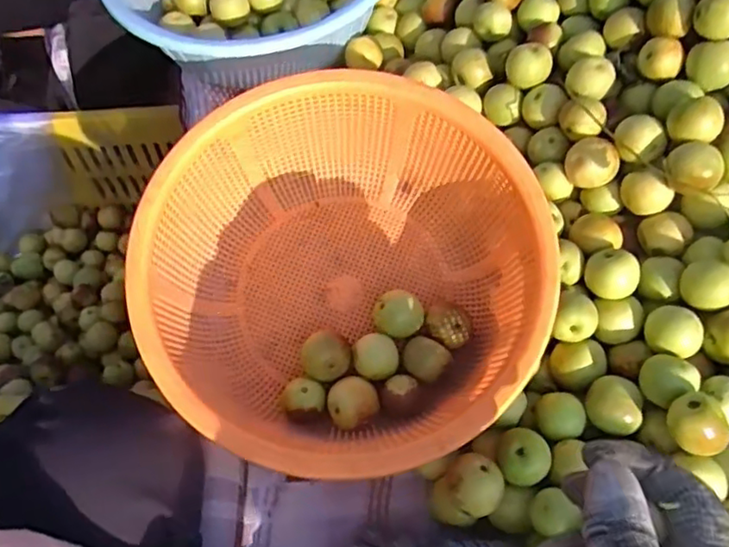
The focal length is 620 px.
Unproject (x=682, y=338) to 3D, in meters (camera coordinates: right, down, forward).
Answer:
(0.198, 0.040, 0.392)

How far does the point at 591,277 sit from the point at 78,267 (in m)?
0.663

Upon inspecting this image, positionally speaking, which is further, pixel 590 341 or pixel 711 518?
pixel 590 341

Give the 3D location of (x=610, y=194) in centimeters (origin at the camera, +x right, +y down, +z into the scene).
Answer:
(17.9, -5.8, 45.9)

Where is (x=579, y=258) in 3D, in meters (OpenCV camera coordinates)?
(0.143, -0.010, 0.420)

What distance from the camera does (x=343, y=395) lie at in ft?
1.377

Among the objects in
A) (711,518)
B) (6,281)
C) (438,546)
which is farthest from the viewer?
(6,281)

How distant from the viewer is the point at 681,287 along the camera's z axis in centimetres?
40.6

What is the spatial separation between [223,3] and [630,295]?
1.405 ft

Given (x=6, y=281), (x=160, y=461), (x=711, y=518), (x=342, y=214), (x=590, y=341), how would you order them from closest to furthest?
(x=711, y=518)
(x=160, y=461)
(x=590, y=341)
(x=342, y=214)
(x=6, y=281)

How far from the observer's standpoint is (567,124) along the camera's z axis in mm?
457

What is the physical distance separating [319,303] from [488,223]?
0.140 meters

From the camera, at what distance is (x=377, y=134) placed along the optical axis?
467 mm

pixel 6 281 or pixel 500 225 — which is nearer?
pixel 500 225

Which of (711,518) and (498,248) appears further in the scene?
(498,248)

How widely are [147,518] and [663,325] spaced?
323 mm

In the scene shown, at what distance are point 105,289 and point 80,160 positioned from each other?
16.8 cm

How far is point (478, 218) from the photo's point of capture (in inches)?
18.51

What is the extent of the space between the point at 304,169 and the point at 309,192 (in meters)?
0.019

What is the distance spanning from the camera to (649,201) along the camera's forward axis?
0.435m

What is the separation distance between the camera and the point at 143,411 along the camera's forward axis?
14.12 inches

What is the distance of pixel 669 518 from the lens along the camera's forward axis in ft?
0.794

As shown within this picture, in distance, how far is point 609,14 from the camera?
0.490 m
